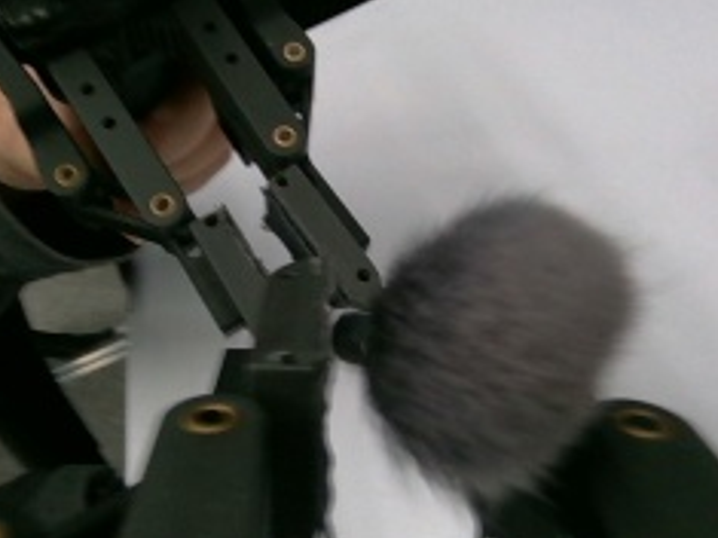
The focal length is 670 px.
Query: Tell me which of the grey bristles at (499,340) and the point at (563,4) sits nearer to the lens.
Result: The grey bristles at (499,340).
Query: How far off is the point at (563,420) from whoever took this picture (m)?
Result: Depth: 0.069 m.
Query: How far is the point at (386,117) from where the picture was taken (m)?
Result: Looks like 0.382 m.
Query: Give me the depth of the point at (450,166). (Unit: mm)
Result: About 333 mm.
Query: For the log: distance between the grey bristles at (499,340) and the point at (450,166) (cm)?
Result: 27.0 cm
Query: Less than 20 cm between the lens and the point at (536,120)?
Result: No.
